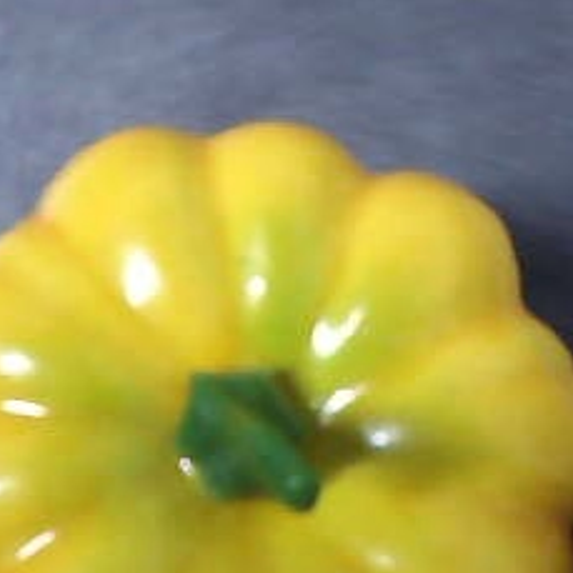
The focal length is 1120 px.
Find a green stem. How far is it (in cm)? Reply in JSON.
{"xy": [246, 424], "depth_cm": 9.9}
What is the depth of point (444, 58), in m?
0.207
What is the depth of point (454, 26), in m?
0.207
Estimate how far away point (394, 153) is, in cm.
20.7
